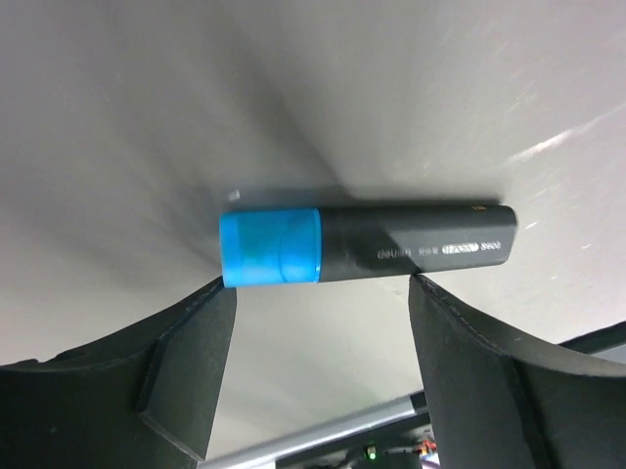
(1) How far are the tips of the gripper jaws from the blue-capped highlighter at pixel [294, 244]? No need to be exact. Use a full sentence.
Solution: The blue-capped highlighter at pixel [294, 244] sits 3 centimeters from the gripper's fingertips.
